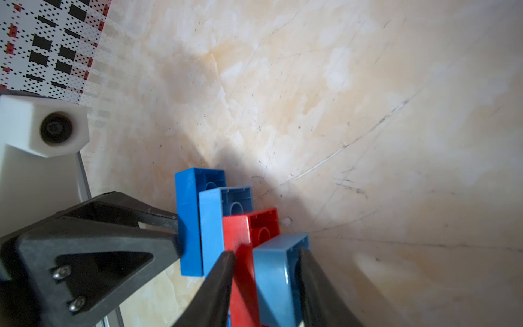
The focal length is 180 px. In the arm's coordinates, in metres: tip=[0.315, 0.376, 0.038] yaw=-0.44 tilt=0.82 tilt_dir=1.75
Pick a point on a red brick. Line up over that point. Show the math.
Red brick: pixel (240, 235)
Spot straight below the gripper: (264, 265)
Gap right in the picture ≈ -0.010 m
Gap up in the picture ≈ 0.013 m
Picture right, in the arm's axes = (cos(yaw), sin(yaw)) = (cos(-0.44), sin(-0.44)) = (0.905, -0.426)
Picture up, in the arm's axes = (-sin(yaw), cos(yaw)) = (0.426, 0.905)
Move = gap right × picture right + gap up × picture up = -0.010 × (0.905, -0.426) + 0.013 × (0.426, 0.905) = (-0.004, 0.016) m
Target = tip + move = (0.315, 0.376) + (-0.004, 0.016) = (0.311, 0.392) m
Length of the move = √((-0.004)² + 0.016²) = 0.016 m
Lined up already (within 0.02 m)? 0.016 < 0.02, so yes
